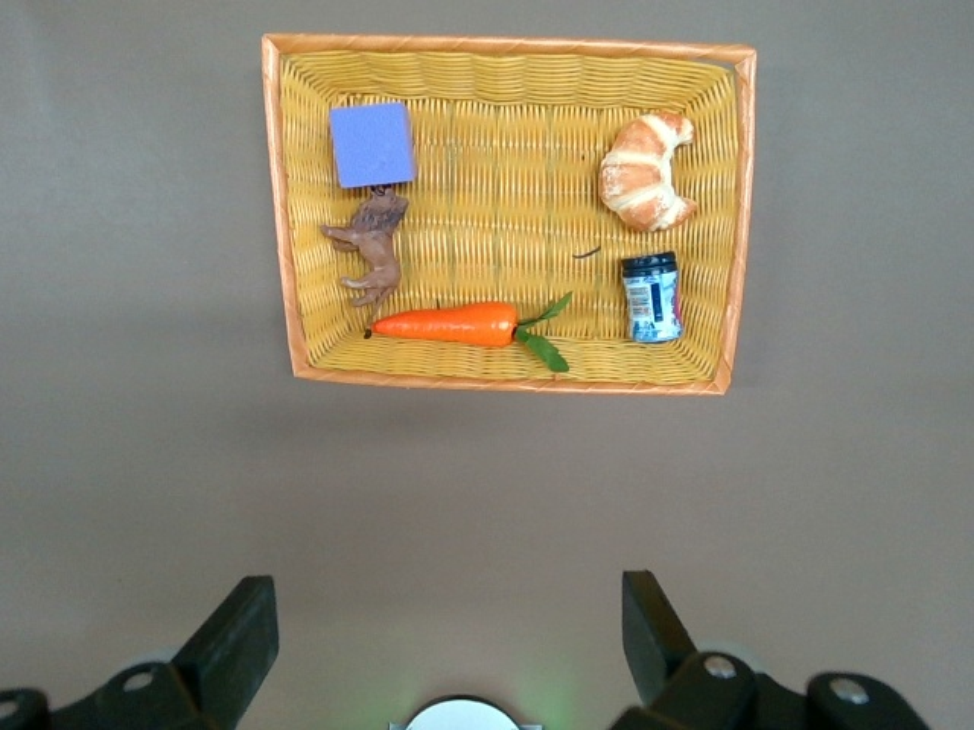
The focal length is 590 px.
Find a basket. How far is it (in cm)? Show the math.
Position in the image: (515, 117)
Edges: (276, 209), (748, 220)
Apparent size = sqrt((748 - 276)^2 + (220 - 209)^2) = 472 px
Physical size ≈ 39.4 cm
Distance = focal length * physical size / apparent size = 590 * 39.4 / 472 = 49.2 cm
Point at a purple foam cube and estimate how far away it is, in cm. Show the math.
Position in the image: (370, 136)
Edges: (333, 149), (412, 140)
Apparent size = sqrt((412 - 333)^2 + (149 - 140)^2) = 80 px
Physical size ≈ 6.4 cm
Distance = focal length * physical size / apparent size = 590 * 6.4 / 80 = 47.2 cm
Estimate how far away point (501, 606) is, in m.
0.640
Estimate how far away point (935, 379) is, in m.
0.573
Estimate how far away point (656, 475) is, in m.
0.603
